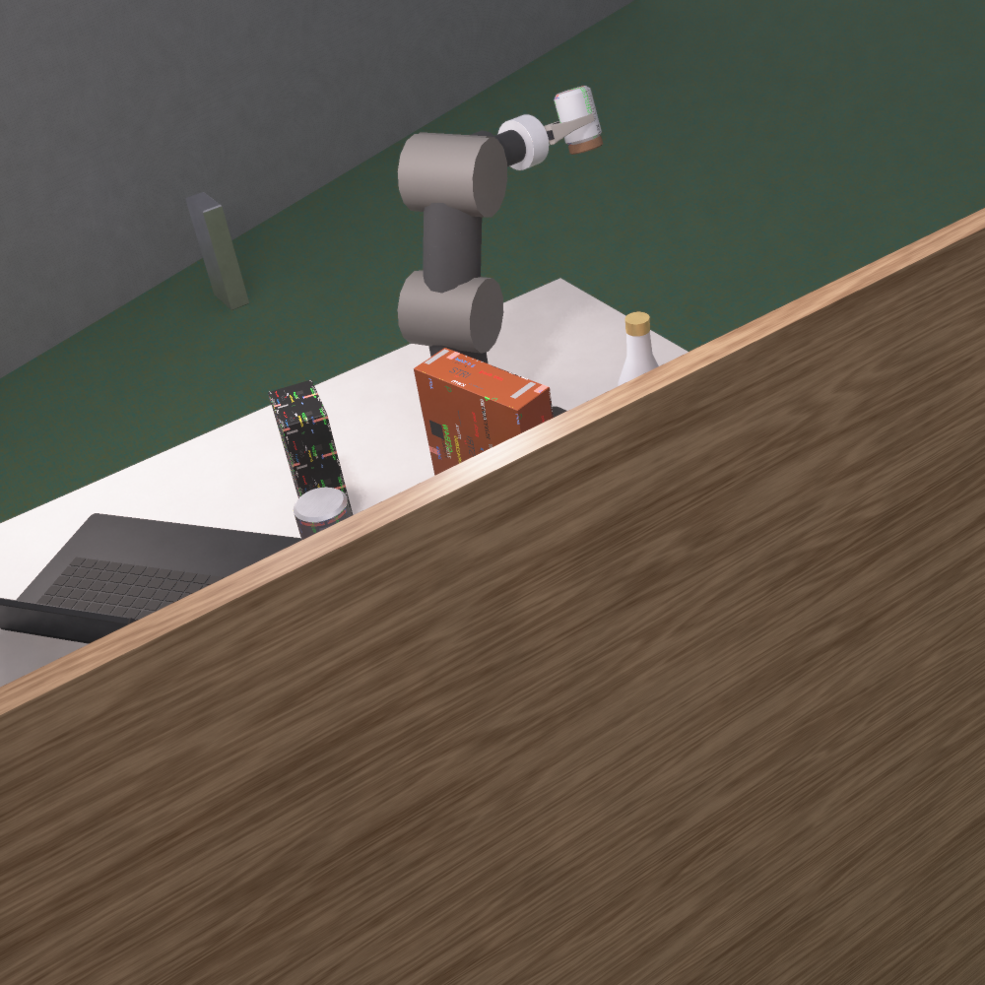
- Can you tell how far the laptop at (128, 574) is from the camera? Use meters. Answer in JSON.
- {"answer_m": 1.62}
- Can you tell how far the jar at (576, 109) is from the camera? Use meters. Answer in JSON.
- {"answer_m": 2.00}
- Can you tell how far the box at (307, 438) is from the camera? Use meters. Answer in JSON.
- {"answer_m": 1.57}
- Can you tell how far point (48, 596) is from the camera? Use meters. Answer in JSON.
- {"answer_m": 1.61}
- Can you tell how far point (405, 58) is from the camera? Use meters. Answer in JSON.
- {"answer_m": 5.00}
